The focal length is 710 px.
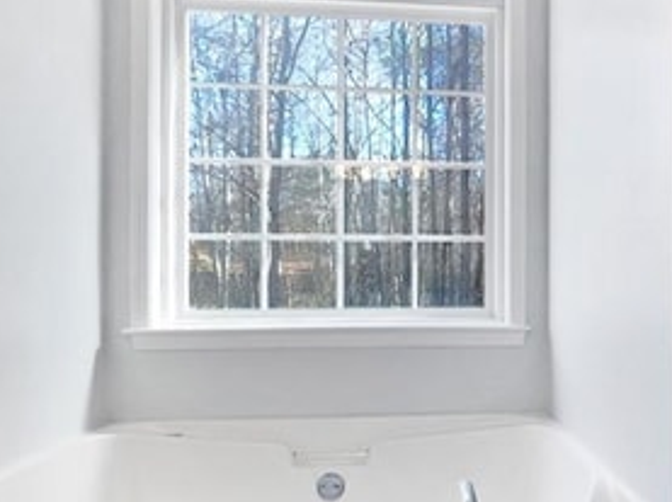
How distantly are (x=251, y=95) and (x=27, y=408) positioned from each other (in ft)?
3.88

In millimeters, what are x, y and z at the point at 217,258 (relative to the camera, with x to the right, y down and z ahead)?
(-370, 28, 2517)

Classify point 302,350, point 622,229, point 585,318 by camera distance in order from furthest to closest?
point 302,350 > point 585,318 > point 622,229

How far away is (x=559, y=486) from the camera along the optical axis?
5.92 ft

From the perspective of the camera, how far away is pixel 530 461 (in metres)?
2.02

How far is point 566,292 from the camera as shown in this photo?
6.54 ft

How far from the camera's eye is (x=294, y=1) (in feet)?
8.18

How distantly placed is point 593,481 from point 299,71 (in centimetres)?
166

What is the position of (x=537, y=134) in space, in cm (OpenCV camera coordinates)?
(67, -38, 227)

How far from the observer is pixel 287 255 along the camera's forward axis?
2498 mm

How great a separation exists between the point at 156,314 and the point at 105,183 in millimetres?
430

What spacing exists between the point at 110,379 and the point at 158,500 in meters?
0.42

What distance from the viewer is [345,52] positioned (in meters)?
2.50

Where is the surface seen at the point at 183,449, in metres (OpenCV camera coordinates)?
(-0.41, 0.57, 2.16)

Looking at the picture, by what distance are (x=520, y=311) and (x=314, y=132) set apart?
36.5 inches

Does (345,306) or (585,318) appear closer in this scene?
(585,318)

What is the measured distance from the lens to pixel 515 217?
2267 millimetres

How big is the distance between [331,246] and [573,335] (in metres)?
0.92

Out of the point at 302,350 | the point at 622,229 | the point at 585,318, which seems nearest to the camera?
the point at 622,229

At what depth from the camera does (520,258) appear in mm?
2258

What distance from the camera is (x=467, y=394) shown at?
224cm

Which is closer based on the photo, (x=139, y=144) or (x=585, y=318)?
(x=585, y=318)

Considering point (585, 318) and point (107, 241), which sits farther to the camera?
point (107, 241)
